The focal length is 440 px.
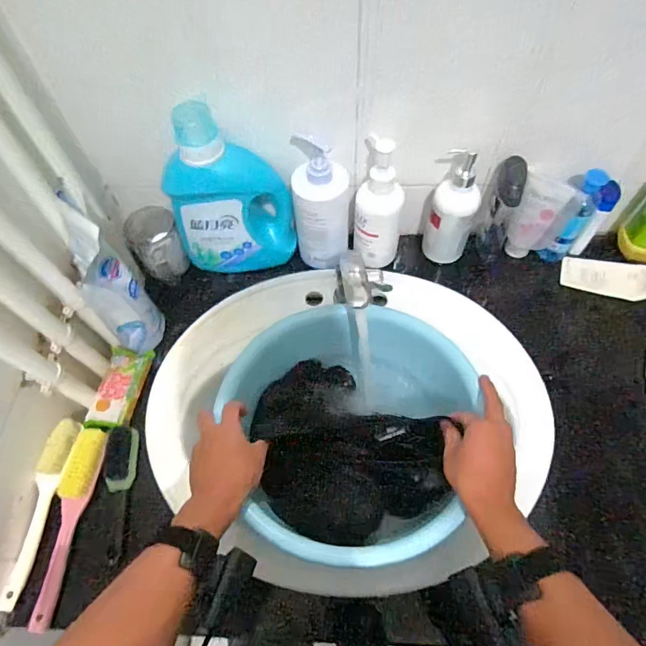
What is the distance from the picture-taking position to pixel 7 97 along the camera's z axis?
1.557 ft

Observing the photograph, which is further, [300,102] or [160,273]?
[160,273]

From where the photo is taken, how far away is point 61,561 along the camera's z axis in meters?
0.54

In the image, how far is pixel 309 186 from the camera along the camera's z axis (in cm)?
62.3

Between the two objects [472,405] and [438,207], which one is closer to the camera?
[472,405]

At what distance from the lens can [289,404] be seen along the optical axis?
2.084ft

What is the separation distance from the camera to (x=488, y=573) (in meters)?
0.41

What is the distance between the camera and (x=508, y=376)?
63.7 cm

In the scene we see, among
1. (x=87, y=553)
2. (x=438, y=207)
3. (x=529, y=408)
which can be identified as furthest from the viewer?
(x=438, y=207)

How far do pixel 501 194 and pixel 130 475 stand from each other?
64.6 centimetres

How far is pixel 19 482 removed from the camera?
54.2 centimetres

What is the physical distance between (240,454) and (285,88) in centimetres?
47.8

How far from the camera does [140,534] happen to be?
55.7 cm

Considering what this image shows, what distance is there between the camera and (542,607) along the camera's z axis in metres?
0.35

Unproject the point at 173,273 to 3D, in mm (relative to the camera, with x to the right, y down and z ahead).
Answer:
(-238, -79, 708)

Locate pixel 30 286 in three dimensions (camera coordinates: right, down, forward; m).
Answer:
(-0.349, -0.044, 0.529)

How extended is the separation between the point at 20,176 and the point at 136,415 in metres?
0.33

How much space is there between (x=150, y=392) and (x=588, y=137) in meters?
0.71

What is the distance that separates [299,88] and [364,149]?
0.387 ft

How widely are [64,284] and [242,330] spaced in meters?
0.24

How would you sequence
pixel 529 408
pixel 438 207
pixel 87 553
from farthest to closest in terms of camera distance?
pixel 438 207, pixel 529 408, pixel 87 553

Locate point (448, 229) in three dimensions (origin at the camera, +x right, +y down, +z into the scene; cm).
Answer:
(19.4, -14.4, 68.4)

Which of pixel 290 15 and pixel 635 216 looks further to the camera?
pixel 635 216
